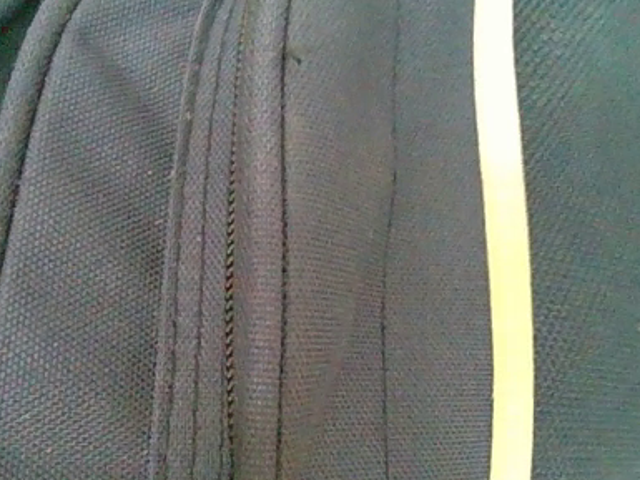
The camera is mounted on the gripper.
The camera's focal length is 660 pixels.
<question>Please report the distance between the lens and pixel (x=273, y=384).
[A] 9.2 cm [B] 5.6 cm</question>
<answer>A</answer>
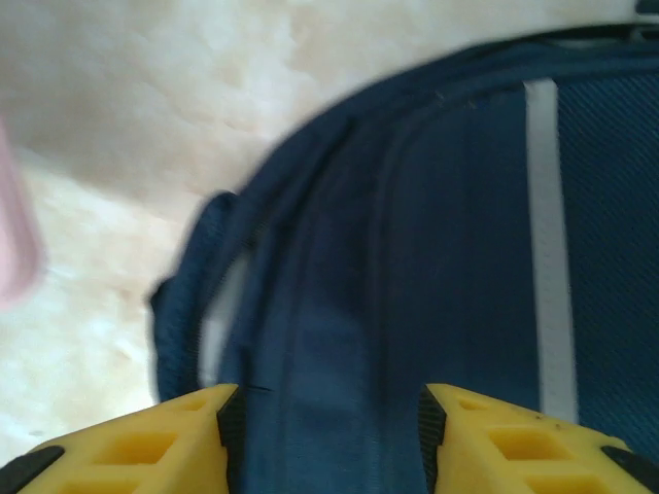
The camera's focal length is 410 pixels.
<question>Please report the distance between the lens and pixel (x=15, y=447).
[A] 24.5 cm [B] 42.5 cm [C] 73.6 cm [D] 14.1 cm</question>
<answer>A</answer>
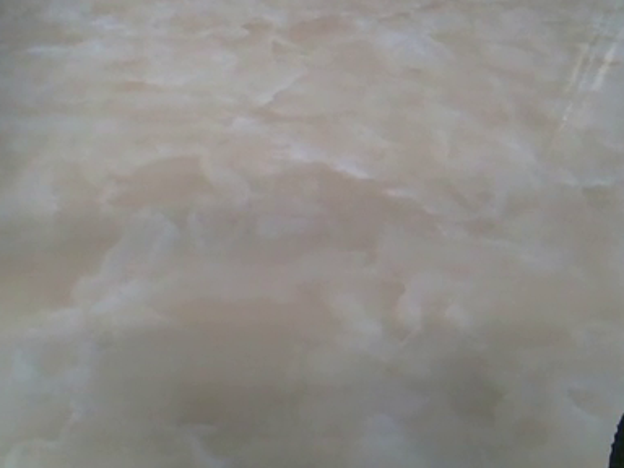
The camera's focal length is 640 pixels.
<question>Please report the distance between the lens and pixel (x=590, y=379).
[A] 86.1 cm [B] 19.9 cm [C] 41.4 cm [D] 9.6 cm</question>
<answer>B</answer>
